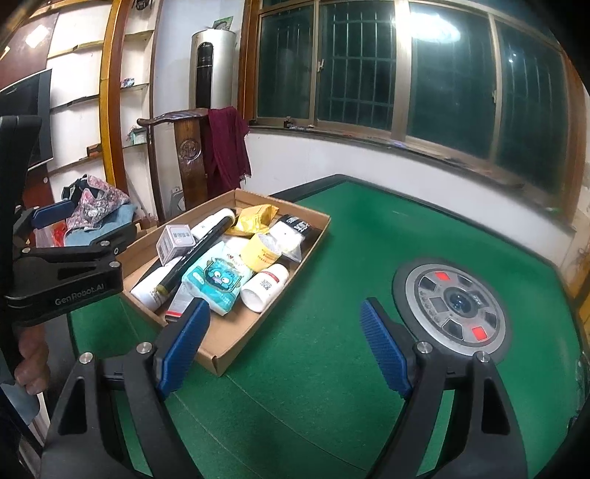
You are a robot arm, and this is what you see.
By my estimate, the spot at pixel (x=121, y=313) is 20 cm from the camera.
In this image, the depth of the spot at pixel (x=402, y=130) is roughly 108 cm.
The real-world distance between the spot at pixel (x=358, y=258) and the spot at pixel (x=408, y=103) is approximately 121 cm.
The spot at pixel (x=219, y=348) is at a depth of 18 cm.
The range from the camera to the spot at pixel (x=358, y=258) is 32 cm.
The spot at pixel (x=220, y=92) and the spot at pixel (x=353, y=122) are 94 cm apart.
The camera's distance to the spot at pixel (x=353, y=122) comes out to 132 cm.
